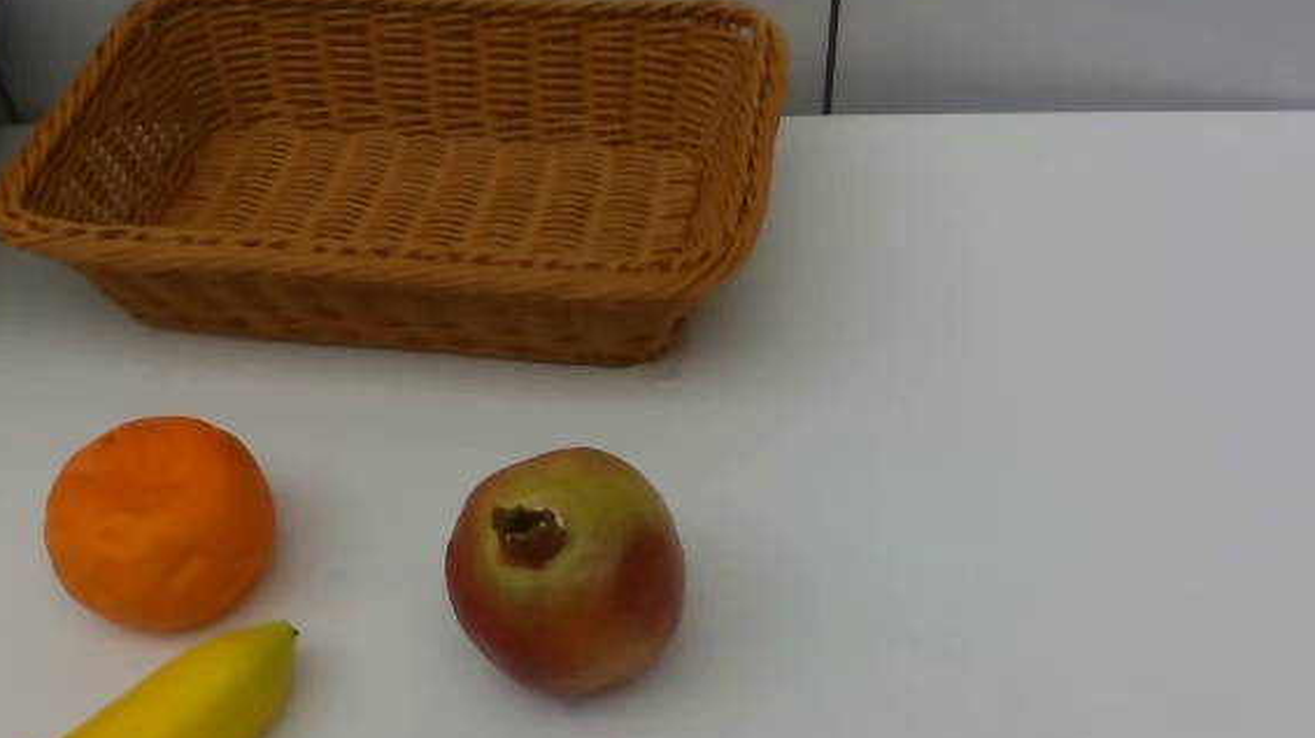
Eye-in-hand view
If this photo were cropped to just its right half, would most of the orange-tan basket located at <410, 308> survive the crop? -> no
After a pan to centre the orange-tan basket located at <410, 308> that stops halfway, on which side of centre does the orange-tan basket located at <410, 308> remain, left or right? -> left
